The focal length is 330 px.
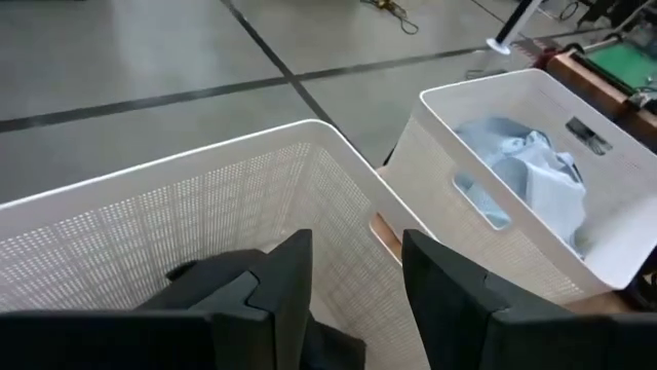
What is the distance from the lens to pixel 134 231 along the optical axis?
0.934 ft

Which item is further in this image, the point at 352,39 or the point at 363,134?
the point at 352,39

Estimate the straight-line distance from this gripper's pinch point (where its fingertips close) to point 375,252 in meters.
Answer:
0.243

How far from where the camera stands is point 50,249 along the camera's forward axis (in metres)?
0.241

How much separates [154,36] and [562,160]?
2347 mm

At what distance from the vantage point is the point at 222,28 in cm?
240.2

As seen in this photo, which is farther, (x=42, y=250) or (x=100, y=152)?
(x=100, y=152)

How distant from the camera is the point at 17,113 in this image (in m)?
1.450

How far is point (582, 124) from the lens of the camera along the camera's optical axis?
1.916 feet

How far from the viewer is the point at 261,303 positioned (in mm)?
60

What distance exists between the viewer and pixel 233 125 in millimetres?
1832

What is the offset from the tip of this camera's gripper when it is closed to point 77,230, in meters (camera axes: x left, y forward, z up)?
(0.199, 0.135, -0.013)

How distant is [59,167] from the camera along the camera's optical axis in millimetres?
1353

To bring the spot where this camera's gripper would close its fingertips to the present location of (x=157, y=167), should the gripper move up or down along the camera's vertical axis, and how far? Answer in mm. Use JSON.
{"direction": "up", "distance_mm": 35}

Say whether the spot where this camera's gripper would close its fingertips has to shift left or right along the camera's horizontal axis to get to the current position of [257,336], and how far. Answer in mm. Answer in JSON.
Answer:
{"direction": "left", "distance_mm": 21}

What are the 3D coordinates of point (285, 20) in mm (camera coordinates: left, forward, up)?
(392, 2865, 1456)

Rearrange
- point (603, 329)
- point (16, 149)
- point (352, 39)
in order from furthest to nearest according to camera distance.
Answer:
point (352, 39) > point (16, 149) > point (603, 329)

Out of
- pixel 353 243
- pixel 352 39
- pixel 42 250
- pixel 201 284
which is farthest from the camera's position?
pixel 352 39

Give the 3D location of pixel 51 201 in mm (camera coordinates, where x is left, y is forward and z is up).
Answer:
(185, 217, -9)

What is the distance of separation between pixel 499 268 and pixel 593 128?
36.7 cm

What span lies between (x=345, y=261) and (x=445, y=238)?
0.159 metres

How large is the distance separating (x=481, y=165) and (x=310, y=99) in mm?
1976

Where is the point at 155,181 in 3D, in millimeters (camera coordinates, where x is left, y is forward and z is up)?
(140, 263, 5)

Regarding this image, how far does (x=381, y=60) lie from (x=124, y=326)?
123.57 inches

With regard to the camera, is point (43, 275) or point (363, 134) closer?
point (43, 275)

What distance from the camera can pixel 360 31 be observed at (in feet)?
10.356

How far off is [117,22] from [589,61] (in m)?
2.607
